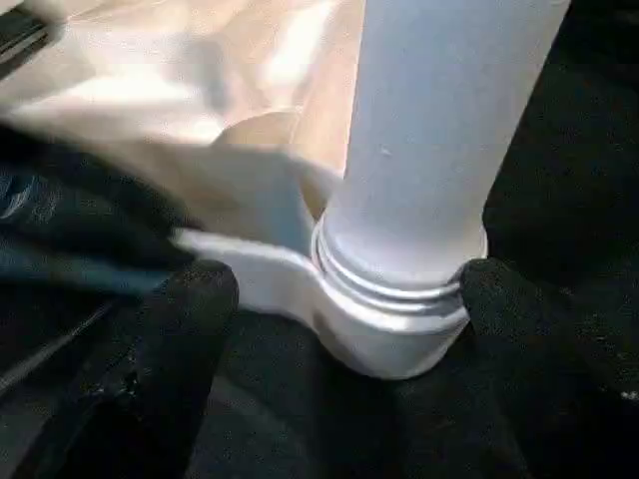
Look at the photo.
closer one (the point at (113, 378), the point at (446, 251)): The point at (113, 378).
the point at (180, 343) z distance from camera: 72 millimeters.
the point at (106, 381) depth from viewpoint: 60 millimeters.
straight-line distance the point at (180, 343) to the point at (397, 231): 54 millimeters.
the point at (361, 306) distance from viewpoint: 113 millimeters.
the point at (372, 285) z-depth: 107 millimeters.
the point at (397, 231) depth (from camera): 95 millimeters.
